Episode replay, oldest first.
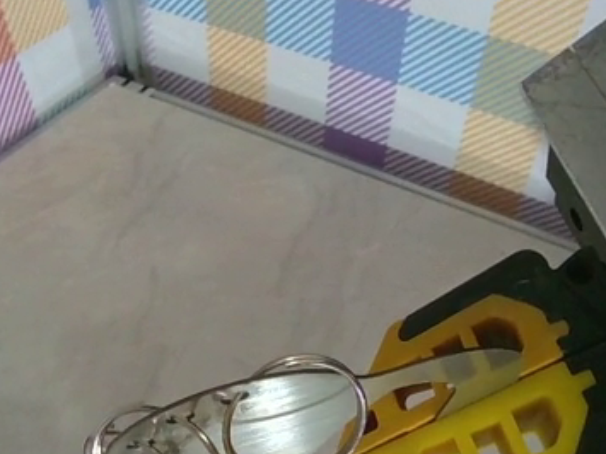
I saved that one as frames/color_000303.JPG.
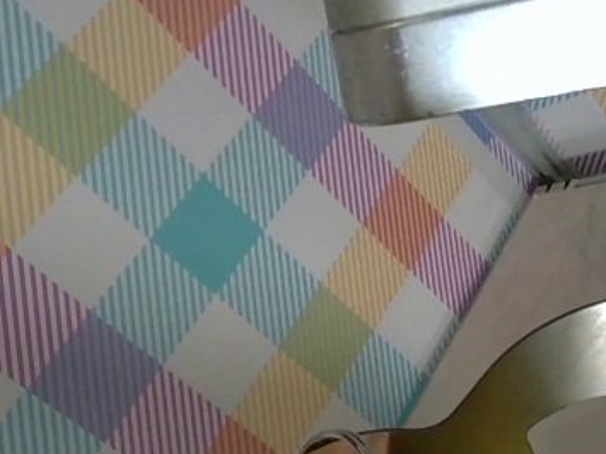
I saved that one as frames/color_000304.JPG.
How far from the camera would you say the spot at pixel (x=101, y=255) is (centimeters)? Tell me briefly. Approximately 63.1 cm.
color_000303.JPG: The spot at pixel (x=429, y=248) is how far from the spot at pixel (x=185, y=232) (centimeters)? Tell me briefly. approx 25.4 cm
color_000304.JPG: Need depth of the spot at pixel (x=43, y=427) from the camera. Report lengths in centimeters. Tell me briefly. 59.0 cm from the camera.
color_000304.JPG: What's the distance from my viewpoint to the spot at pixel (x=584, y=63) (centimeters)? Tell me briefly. That's 5.7 cm.
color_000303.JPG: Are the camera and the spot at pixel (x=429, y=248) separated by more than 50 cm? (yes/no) yes
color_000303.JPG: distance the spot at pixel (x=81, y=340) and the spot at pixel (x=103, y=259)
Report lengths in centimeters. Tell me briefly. Close to 9.8 cm.
